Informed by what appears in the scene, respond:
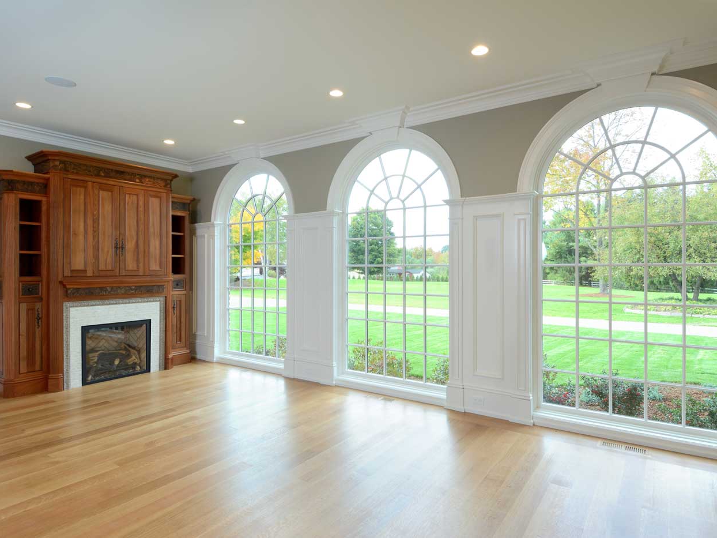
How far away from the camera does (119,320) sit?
5586 millimetres

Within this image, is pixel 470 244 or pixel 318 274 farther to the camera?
pixel 318 274

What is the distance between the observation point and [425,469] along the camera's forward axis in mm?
2958

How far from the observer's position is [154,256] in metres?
5.85

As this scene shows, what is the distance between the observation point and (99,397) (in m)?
4.71

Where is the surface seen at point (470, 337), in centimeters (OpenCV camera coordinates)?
(106, 64, 410)

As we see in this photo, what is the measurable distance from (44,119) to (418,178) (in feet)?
13.3

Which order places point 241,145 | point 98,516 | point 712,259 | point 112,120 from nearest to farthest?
point 98,516, point 712,259, point 112,120, point 241,145

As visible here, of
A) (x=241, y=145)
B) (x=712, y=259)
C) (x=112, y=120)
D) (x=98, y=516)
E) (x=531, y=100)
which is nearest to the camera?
(x=98, y=516)

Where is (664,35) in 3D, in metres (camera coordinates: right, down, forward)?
(2.11, -1.61, 2.93)

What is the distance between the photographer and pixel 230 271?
6.45 metres

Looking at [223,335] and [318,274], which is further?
[223,335]

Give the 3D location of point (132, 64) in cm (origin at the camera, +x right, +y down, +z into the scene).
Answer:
(-176, -159, 346)

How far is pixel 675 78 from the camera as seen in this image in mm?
3192

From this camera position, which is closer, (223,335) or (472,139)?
(472,139)

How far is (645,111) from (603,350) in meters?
1.97

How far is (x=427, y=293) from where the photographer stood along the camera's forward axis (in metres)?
4.54

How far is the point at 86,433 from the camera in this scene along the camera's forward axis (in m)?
3.67

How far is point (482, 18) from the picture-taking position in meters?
2.76

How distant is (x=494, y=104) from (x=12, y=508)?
4.54 metres

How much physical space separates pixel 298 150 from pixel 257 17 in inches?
106

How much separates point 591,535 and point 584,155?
287 centimetres

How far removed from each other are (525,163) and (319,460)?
296cm
